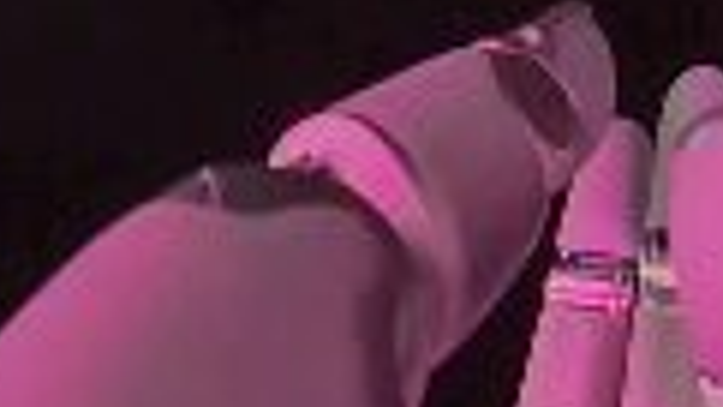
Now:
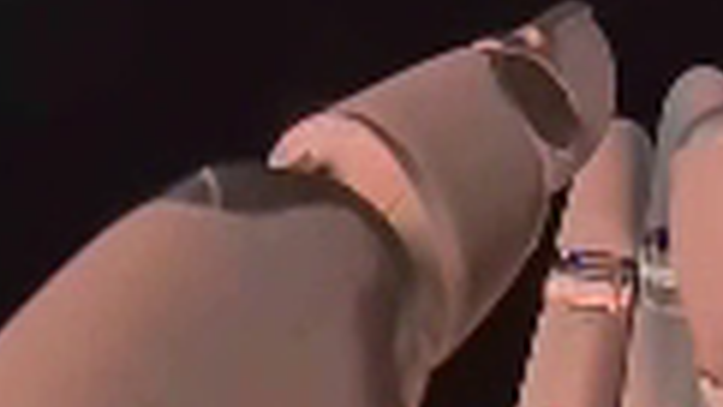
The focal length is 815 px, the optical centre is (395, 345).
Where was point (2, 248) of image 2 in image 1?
[13, 202]
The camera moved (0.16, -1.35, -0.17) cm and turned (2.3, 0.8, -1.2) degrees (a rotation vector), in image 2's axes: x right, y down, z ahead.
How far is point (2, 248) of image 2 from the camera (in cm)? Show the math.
In image 1: (13, 202)
Lens distortion: too large to triangulate
Depth by eye ≈ 69.0 cm
